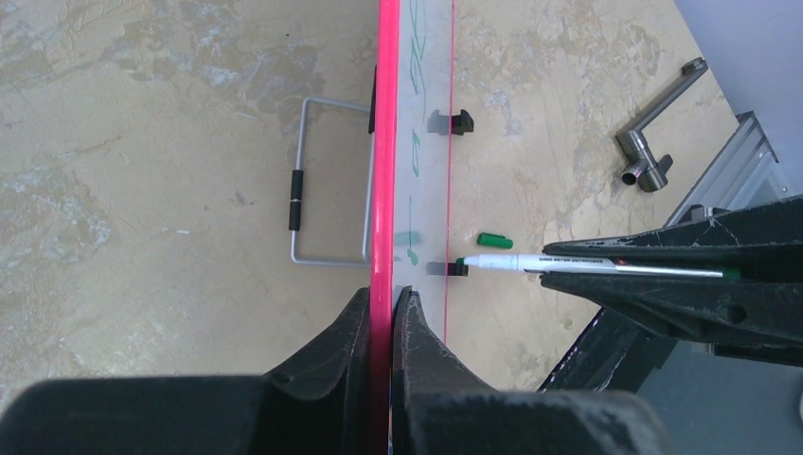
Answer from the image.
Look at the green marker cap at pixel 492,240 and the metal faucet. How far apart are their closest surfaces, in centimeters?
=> 18.2
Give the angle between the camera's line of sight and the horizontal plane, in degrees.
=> 69
